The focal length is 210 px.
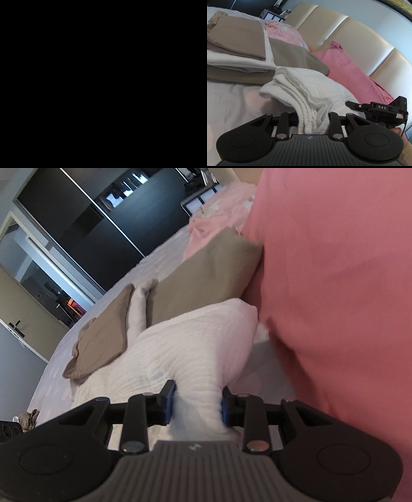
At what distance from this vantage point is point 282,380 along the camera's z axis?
239 mm

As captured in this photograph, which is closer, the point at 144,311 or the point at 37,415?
the point at 144,311

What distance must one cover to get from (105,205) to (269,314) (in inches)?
96.90

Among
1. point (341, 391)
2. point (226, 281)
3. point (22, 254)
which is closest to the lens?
point (341, 391)

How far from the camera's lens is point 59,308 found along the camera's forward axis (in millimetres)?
3921

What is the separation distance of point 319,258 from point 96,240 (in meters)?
2.598

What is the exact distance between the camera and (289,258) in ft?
0.714

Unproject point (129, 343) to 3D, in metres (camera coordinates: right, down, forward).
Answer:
(-0.143, 0.016, 0.378)

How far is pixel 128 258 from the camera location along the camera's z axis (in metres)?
2.289

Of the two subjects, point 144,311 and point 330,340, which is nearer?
point 330,340

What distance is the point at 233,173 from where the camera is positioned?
836 millimetres

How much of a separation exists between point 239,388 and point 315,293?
0.509ft

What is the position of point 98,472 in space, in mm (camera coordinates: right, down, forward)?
(-28, 37, 42)

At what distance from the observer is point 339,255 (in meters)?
0.139

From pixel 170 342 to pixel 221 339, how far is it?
0.115 ft

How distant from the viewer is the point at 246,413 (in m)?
0.078

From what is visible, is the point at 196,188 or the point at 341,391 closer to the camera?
the point at 341,391

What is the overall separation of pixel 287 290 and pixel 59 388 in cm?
95.9

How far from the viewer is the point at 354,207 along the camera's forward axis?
0.369 feet

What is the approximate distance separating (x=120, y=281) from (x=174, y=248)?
1.996ft

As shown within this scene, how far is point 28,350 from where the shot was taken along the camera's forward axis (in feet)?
6.291

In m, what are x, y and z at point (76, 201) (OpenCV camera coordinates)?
(-1.471, -1.533, 1.740)

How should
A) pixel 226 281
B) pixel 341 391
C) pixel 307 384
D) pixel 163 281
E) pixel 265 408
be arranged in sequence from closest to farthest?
pixel 265 408, pixel 341 391, pixel 307 384, pixel 226 281, pixel 163 281
